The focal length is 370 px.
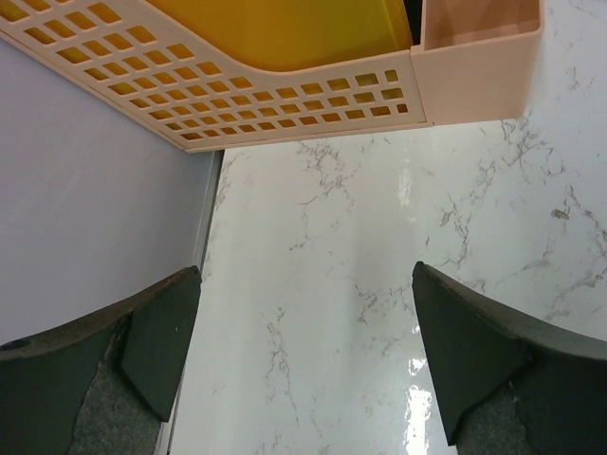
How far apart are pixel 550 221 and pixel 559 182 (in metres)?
0.029

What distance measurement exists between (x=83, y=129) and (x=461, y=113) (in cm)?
30.1

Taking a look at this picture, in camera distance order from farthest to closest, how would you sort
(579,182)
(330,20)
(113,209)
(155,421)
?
(113,209), (579,182), (330,20), (155,421)

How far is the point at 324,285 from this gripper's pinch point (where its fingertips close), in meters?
0.156

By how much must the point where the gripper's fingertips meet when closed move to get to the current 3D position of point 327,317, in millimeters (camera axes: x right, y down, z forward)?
(17, 51, 146)

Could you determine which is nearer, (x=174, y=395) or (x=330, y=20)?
(x=174, y=395)

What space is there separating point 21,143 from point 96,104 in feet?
0.236

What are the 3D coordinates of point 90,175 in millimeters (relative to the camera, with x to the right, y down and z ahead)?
(-183, -44, 309)

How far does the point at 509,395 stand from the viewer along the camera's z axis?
78mm

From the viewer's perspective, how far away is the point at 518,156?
0.268 meters

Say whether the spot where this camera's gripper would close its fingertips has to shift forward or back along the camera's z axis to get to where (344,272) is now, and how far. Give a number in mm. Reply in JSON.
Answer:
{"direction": "forward", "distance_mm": 149}

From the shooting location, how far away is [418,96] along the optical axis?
0.264 m

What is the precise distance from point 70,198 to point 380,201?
249 millimetres

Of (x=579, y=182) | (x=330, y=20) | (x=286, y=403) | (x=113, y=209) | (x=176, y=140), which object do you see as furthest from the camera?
(x=176, y=140)

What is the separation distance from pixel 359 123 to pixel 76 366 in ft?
0.917

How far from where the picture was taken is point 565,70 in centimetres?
26.9

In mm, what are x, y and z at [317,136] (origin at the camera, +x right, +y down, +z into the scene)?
(8, -83, 338)

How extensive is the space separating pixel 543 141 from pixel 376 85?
127mm

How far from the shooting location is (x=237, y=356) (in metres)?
0.318

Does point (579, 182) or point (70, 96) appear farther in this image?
point (70, 96)

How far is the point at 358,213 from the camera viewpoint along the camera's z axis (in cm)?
30.6

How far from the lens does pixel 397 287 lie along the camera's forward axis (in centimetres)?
27.9

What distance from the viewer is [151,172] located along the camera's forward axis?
0.366 meters

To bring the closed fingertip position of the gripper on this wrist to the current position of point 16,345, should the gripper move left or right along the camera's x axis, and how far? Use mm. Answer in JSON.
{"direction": "left", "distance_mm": 57}

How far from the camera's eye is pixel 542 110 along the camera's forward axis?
269mm

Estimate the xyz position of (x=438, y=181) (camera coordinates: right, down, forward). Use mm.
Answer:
(100, -37, 287)

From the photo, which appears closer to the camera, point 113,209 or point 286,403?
point 286,403
